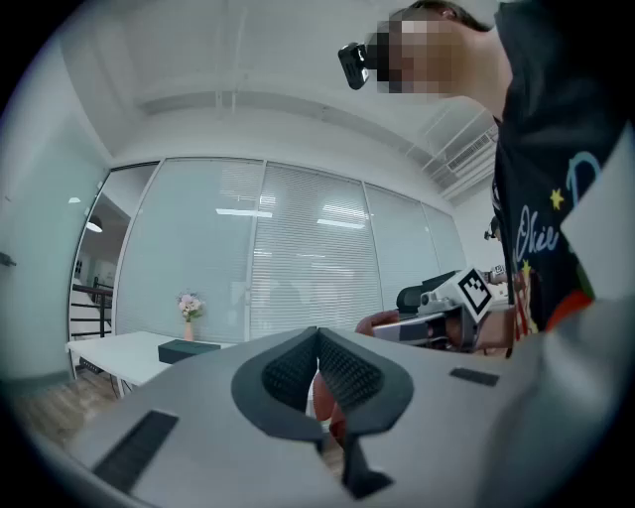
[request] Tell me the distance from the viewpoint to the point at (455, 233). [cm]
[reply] It's about 203.3 centimeters away.
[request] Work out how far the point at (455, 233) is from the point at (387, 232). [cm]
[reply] The distance is about 176.2 centimeters.
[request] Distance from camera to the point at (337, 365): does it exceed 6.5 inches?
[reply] Nope.
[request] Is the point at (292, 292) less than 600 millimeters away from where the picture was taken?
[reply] Nope.
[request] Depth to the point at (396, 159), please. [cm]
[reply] I'd estimate 209.5 centimeters.
